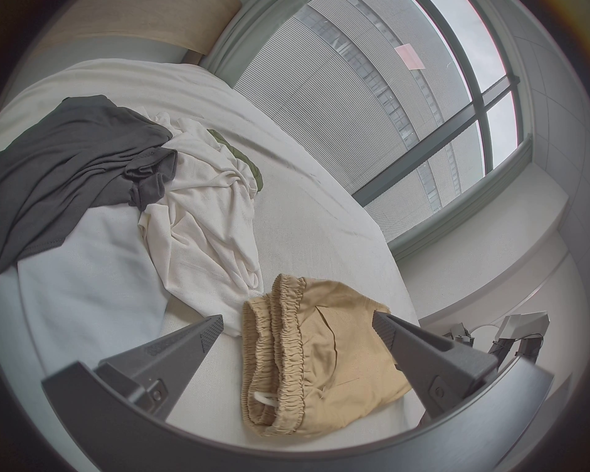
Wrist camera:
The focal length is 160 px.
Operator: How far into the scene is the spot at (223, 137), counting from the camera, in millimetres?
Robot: about 321mm
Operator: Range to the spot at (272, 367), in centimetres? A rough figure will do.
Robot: about 12cm
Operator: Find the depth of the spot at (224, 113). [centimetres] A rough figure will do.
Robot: about 40cm
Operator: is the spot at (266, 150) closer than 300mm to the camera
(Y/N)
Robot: N
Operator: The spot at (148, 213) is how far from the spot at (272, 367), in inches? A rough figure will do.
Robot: about 7in
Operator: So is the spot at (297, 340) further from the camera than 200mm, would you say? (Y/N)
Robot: N
